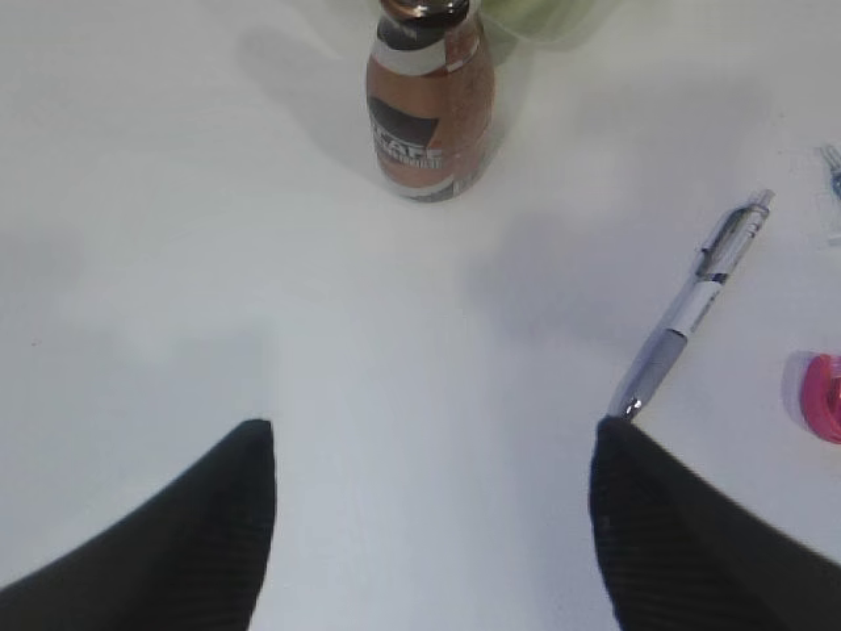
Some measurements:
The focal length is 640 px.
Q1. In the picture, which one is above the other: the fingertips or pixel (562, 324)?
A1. pixel (562, 324)

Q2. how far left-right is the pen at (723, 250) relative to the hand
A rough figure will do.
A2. 15 cm to the right

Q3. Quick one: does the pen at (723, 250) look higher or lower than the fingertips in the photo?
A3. higher

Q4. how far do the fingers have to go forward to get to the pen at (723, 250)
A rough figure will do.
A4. 22 cm

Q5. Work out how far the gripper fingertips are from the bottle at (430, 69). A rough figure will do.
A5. 17 cm

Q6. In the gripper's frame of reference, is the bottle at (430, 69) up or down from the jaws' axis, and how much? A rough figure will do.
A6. 6 cm up

